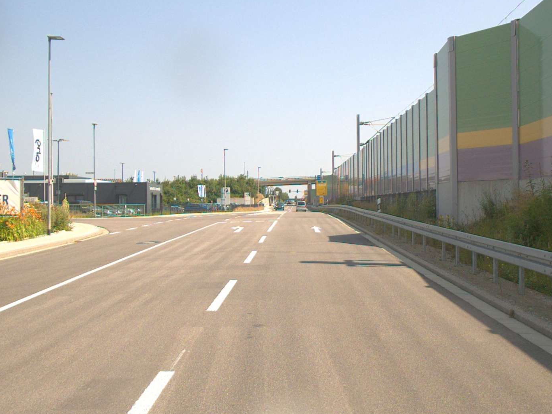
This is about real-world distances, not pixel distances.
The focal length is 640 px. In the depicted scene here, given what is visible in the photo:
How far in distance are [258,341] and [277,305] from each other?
218 cm

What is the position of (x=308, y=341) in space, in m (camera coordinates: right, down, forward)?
(0.36, 1.39, 7.01)

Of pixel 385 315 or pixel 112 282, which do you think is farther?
pixel 112 282

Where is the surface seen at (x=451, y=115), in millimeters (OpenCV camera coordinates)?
(5791, -2882, 20977)

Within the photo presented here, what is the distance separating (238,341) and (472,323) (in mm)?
2999

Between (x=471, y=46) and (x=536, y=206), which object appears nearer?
(x=536, y=206)

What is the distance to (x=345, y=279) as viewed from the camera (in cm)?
1194

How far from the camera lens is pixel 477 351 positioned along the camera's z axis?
638 centimetres

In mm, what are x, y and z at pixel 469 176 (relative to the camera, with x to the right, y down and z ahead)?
(6226, -922, 20495)

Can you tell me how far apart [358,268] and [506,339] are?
6892 millimetres

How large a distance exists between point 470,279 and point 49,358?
7.77m

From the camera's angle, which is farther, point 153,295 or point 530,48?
point 530,48

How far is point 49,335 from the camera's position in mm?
7567

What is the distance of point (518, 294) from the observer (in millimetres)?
9900

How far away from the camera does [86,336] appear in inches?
295

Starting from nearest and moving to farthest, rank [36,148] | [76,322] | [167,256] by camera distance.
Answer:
[76,322]
[167,256]
[36,148]

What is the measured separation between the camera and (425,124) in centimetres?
3247

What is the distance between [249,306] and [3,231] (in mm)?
16349

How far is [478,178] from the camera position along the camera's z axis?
20.2 meters

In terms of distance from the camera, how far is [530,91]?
59.0 feet

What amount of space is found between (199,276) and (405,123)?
90.9 feet

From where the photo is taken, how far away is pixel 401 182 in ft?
131

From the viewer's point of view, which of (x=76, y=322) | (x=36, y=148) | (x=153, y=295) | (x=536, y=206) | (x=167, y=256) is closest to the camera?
(x=76, y=322)
